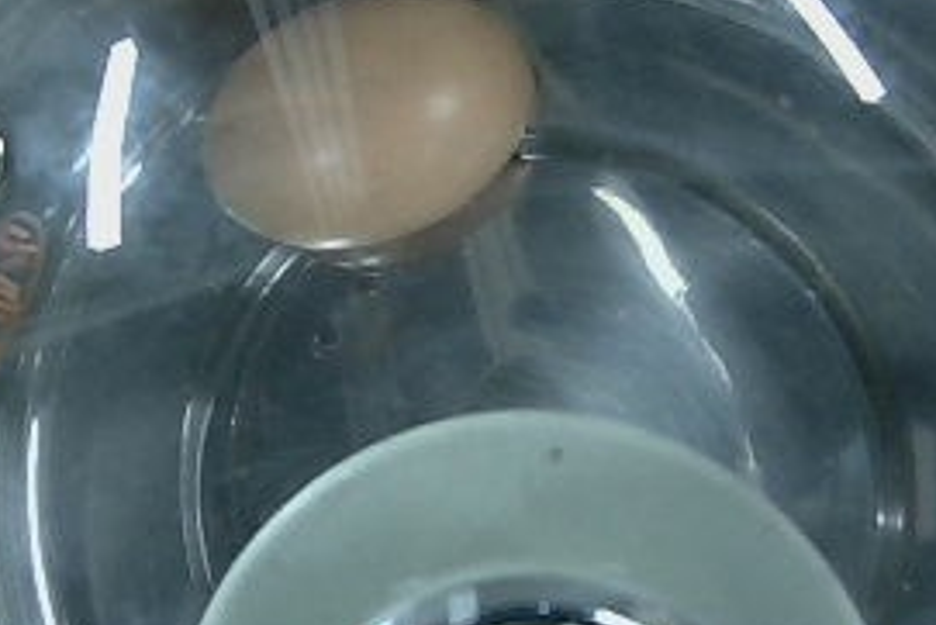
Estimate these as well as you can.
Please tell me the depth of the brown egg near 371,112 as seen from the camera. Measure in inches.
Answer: 10.2 in.
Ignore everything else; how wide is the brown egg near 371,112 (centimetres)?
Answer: 5.5 cm.
